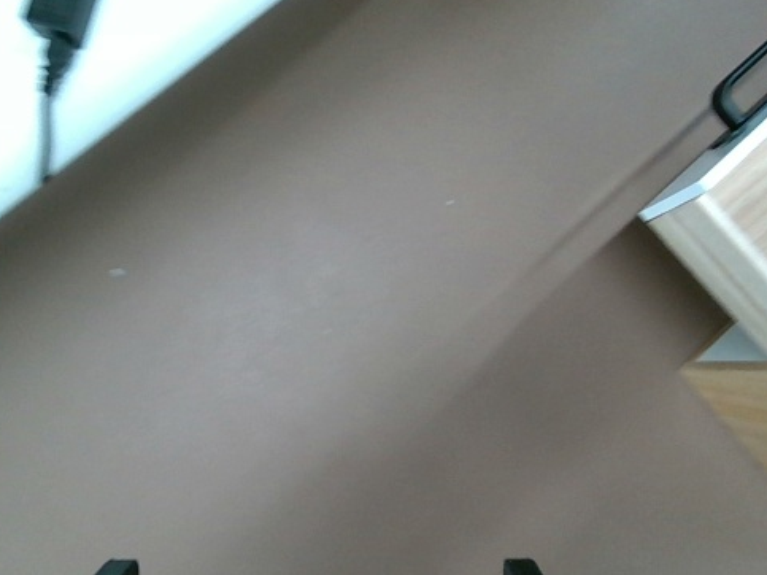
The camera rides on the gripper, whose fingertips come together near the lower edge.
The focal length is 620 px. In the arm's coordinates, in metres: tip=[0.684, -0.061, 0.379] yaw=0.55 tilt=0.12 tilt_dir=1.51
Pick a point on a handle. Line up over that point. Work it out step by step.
Handle: at (723, 102)
Spot straight below the gripper: (322, 414)
Offset right in the picture ~ 0.283 m
Offset up in the picture ~ 0.226 m
Picture right, in the arm's axes = (cos(yaw), sin(yaw)) = (cos(0.55), sin(0.55)) = (0.853, 0.523)
Picture up, in the arm's axes = (-sin(yaw), cos(yaw)) = (-0.523, 0.853)
Move = offset right * picture right + offset up * picture up = 0.283 * (0.853, 0.523) + 0.226 * (-0.523, 0.853) = (0.123, 0.341) m
New position = tip + move = (0.684, -0.061) + (0.123, 0.341) = (0.807, 0.280) m
Length of the move = sqrt(0.123**2 + 0.341**2) = 0.363 m
Lined up before the move (within 0.02 m)? 0.363 >= 0.02, so no
